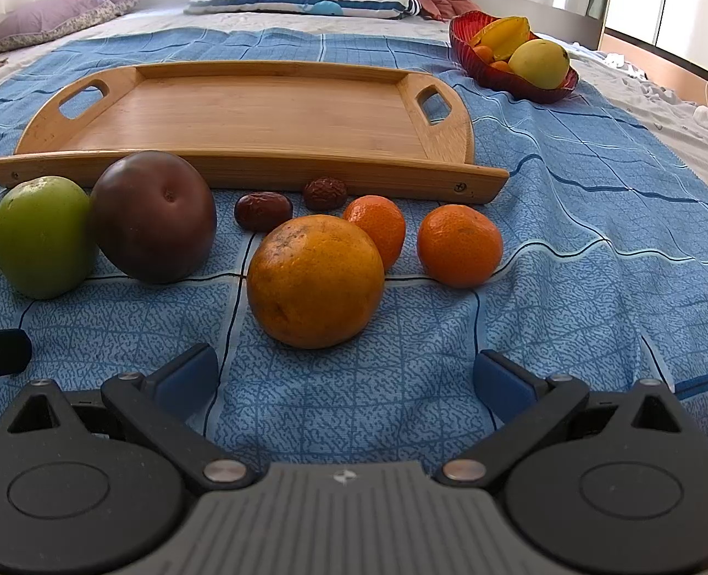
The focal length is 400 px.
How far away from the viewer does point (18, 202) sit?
134 millimetres

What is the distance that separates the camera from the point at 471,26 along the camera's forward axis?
1.785 feet

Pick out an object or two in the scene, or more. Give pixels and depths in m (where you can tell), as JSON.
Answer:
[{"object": "tray", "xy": [253, 113], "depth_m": 0.322}, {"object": "red glass bowl", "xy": [527, 89]}]

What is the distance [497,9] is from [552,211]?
1703mm

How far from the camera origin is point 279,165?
23.0 centimetres

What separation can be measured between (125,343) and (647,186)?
0.43 metres

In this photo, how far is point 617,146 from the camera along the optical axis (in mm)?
386

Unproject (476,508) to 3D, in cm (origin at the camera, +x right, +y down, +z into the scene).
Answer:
(1.7, 3.1, 4.9)

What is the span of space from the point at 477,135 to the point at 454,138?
72 millimetres

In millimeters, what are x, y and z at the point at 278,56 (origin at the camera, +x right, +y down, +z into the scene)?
(-104, -317, 497)

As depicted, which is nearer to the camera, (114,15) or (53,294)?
(53,294)

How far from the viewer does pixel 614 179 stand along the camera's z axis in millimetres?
319

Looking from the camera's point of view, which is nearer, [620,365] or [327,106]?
[620,365]

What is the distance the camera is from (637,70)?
1.03 metres

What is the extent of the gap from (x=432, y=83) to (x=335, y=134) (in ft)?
0.43

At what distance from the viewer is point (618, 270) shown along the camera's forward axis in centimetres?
18.8

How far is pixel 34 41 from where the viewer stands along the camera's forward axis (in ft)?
2.68

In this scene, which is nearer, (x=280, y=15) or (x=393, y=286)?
(x=393, y=286)
